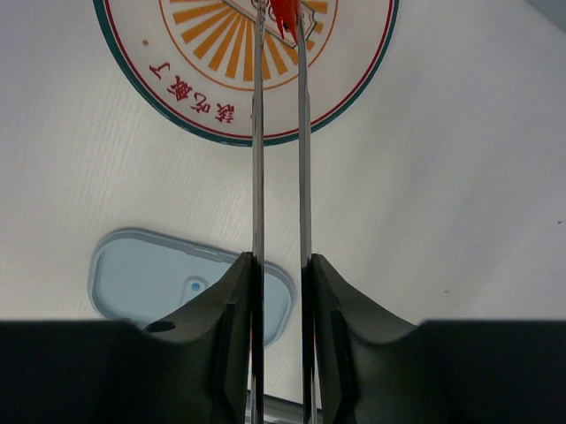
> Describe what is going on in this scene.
Two long, thin metal fingers extend over a pale surface, with their tips near a red-orange object at the top of the view. Below that object is a round white plate with a dark green and red rim, orange rays and Chinese characters. A pale blue, rounded rectangular item lies nearer the gripper, partly hidden by it.
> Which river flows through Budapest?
The Danube flows through Budapest.
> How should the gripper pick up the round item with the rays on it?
Grip it gently by its rim and keep it level so that anything resting on it doesn't slide off.
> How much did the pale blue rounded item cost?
I can't tell its price from the photo.
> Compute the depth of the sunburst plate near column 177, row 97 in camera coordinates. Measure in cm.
25.1 cm
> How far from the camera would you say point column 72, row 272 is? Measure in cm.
31.3 cm
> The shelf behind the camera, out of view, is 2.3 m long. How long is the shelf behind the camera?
The shelf is 2.3 m long.
